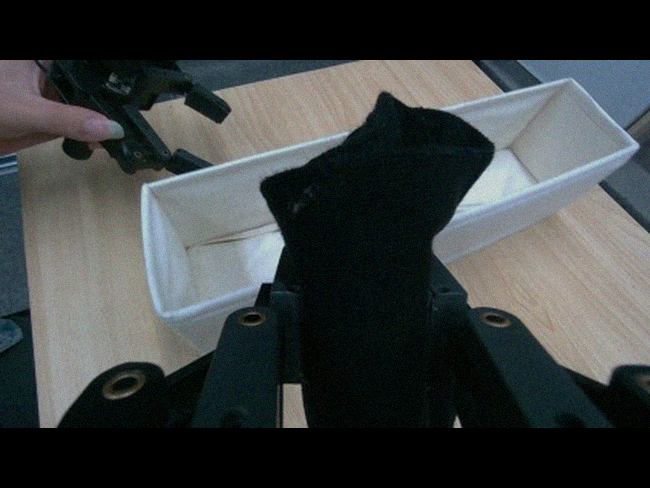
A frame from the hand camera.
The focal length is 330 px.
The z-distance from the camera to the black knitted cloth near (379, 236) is 68 millimeters.
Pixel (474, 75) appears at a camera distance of 485 millimeters.
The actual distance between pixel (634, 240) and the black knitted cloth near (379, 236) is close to 447 millimeters.
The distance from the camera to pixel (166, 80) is 292 millimeters.
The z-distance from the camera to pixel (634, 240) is 366 millimeters.
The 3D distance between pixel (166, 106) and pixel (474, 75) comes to 428 millimeters.
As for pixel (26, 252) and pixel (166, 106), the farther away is pixel (166, 106).
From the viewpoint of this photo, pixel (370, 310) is 73 millimeters away.
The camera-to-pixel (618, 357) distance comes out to 299 millimeters.
